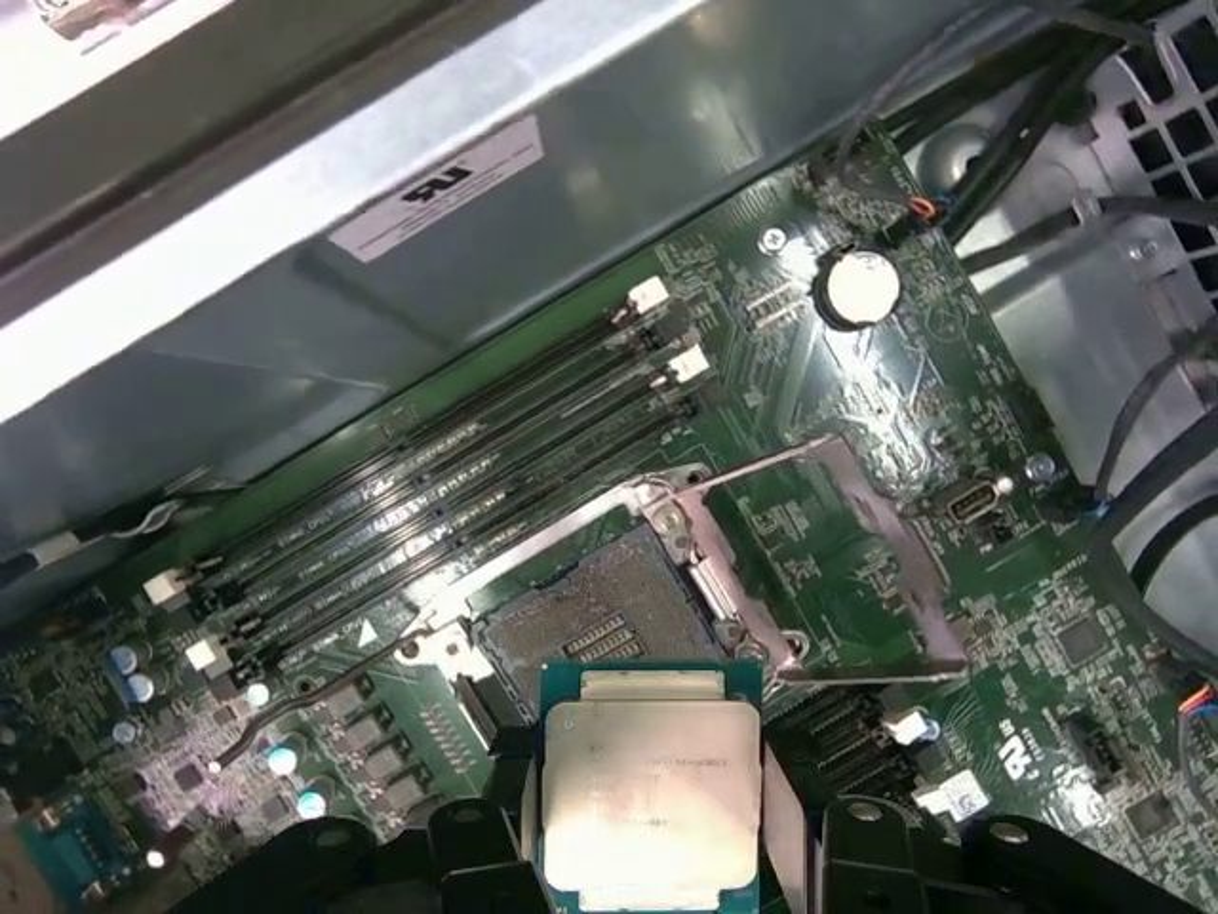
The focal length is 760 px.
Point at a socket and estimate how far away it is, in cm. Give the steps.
Position in the image: (600, 617)
Opposite edges: (514, 691), (684, 586)
Size in pixels = sqrt((684 - 514)^2 + (691 - 586)^2) = 200 px
True size: about 5.7 cm
Distance = focal length * true size / size in pixels = 760 * 5.7 / 200 = 21.7 cm
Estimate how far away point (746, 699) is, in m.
0.147
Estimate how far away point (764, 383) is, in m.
0.216
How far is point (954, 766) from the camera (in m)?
0.224
